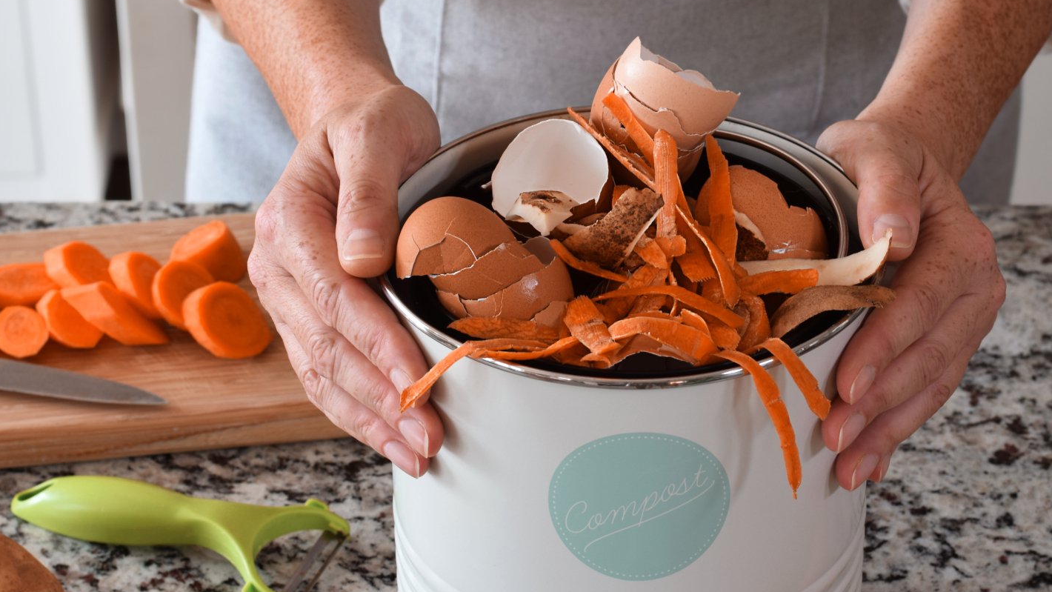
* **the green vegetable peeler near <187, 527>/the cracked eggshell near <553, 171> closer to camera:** the cracked eggshell
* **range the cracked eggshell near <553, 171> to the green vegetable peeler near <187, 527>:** 249 millimeters
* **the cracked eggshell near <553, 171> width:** 38 millimeters
